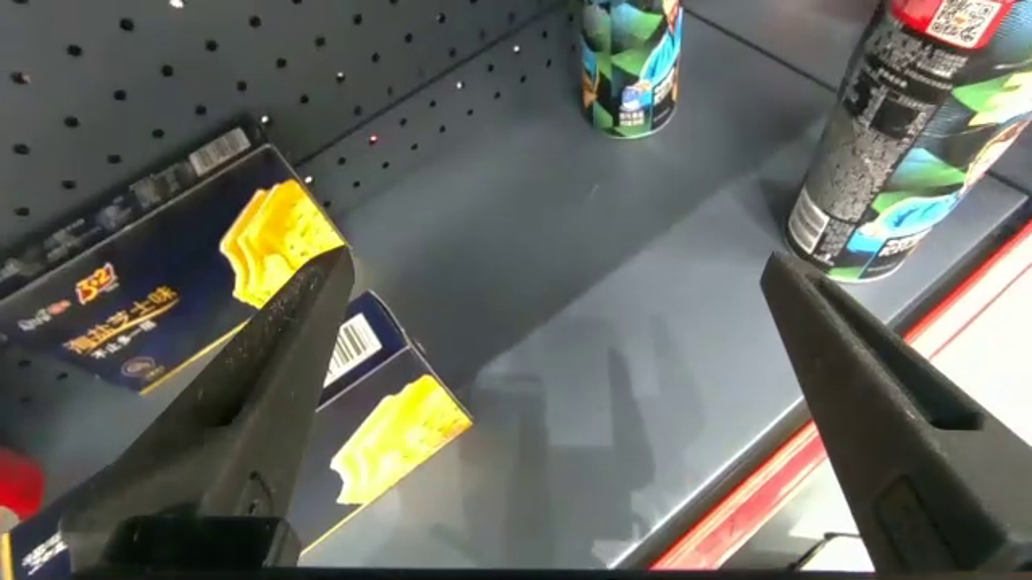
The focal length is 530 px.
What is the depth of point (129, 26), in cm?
23.9
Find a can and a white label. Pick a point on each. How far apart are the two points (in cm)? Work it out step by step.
Can: pixel (932, 105), depth: about 20.0 cm
White label: pixel (231, 144), depth: about 27.4 cm
Offset in the image plane: about 30.4 cm
Depth offset = 27.4 - 20.0 = 7.4 cm
Straight-line distance = sqrt(offset in the image plane^2 + depth offset^2) = sqrt(30.4^2 + 7.4^2) = 31.3 cm
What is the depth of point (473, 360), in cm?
30.5
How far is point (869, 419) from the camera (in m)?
0.09
